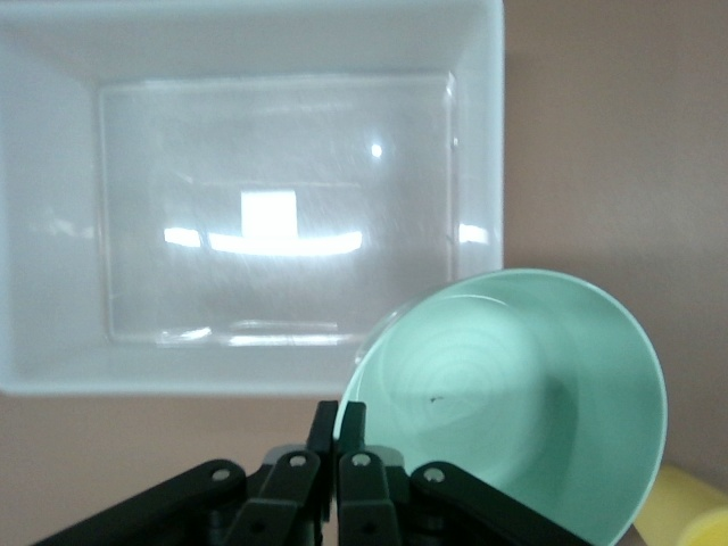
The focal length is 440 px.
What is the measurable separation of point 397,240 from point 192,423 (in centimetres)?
23.1

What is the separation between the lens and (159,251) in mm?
367

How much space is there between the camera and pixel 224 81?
355 millimetres

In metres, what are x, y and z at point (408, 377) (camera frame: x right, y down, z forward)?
(0.018, 0.043, 0.190)

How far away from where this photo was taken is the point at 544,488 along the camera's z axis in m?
0.178

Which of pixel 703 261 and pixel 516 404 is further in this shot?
pixel 703 261

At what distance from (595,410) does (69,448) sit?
413mm

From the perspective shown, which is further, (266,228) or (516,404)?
(266,228)

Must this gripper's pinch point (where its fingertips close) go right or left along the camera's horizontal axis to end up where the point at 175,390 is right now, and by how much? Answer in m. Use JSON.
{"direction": "left", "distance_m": 0.111}

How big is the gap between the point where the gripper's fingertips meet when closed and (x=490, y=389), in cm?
7.2

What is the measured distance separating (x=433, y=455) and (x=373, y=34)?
0.261m

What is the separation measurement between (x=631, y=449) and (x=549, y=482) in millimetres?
36

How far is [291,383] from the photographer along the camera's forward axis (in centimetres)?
27.7

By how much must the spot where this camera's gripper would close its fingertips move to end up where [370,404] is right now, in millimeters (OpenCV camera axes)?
(11, -9, 21)

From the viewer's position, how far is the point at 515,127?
34.9cm

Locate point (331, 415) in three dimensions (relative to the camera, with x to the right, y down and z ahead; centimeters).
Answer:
(-1.2, 4.6, 14.8)

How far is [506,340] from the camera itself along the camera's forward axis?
190mm

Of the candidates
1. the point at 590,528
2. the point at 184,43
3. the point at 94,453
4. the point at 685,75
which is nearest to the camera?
the point at 590,528

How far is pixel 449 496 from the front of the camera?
0.332 feet

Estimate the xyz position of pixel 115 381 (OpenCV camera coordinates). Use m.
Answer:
(-0.165, 0.068, 0.287)

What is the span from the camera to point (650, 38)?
0.342 metres

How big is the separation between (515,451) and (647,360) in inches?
2.78

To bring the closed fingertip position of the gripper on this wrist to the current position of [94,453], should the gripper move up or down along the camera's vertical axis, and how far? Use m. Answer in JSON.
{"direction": "down", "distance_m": 0.089}

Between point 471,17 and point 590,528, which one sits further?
point 471,17

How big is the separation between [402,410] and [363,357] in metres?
0.052

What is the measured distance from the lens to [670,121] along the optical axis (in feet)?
1.128

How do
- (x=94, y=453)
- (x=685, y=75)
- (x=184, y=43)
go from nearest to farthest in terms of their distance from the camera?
(x=184, y=43)
(x=685, y=75)
(x=94, y=453)
